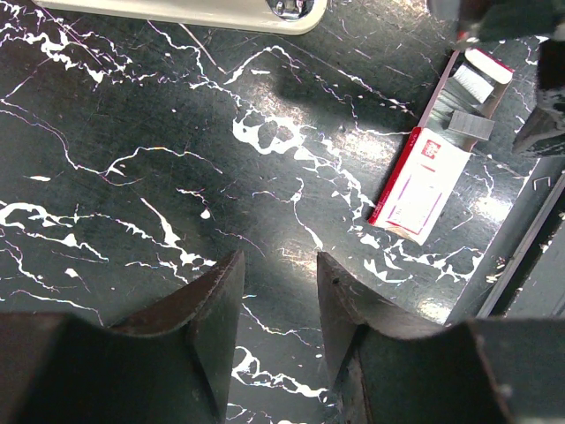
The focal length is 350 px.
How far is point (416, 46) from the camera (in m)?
0.209
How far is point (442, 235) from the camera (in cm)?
24.3
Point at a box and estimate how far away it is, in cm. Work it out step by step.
Pixel: (430, 165)
Opposite edges: (396, 233), (443, 138)
Apparent size = sqrt((443 - 396)^2 + (233 - 138)^2) = 106 px
Real size ≈ 6.6 cm
Distance from the camera = focal length * real size / apparent size = 350 * 6.6 / 106 = 21.8 cm
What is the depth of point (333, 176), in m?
0.221
